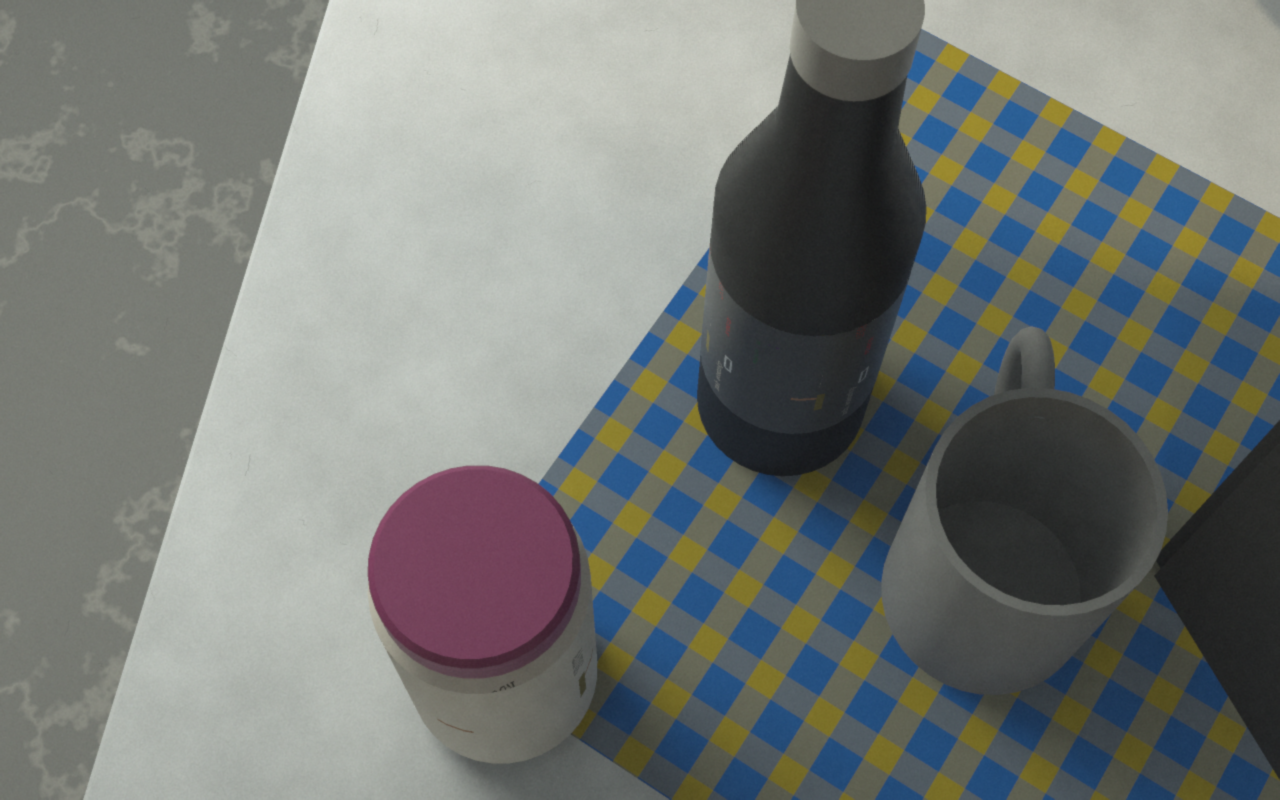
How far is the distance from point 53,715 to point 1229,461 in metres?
0.992

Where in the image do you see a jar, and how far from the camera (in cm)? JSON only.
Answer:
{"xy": [486, 611], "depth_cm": 45.2}

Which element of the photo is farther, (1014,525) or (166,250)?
(166,250)

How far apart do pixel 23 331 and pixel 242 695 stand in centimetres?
96.6

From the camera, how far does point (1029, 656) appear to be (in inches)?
20.54

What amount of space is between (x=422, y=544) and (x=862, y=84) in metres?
0.168

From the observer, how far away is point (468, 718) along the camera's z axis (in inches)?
19.43

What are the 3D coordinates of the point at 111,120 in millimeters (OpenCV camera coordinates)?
(-469, -248, 1520)

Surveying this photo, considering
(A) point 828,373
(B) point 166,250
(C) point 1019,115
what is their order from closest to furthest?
(A) point 828,373
(C) point 1019,115
(B) point 166,250

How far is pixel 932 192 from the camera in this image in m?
0.643

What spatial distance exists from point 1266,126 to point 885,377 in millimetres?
185

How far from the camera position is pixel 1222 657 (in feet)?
1.837

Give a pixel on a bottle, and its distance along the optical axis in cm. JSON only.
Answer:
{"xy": [813, 243], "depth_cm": 45.6}

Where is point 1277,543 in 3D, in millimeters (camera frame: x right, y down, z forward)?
(184, 41, 495)

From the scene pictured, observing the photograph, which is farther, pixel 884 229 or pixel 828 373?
pixel 828 373

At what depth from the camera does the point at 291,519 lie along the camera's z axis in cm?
59.1

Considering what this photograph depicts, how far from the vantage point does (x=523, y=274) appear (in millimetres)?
629

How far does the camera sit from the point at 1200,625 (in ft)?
1.856

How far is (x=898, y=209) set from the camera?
459 millimetres
